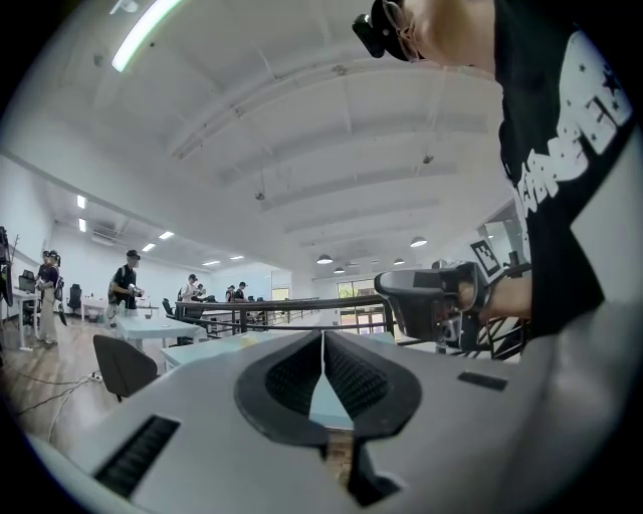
(1) Which is nearest the camera out of the surface at (415, 217) and the surface at (309, 167)?
Solution: The surface at (309, 167)
(2) Of the surface at (256, 187) and the surface at (449, 196), which has the smaller depth?
Solution: The surface at (256, 187)
(3) Depth reading at the surface at (401, 145)? Round it.
Solution: 2.6 meters
(4) The surface at (405, 225) is less than 10 meters from camera, true? (yes/no)
Solution: Yes
(5) What's the distance from my viewpoint to the surface at (317, 126)? Round it.
Solution: 2.2 meters
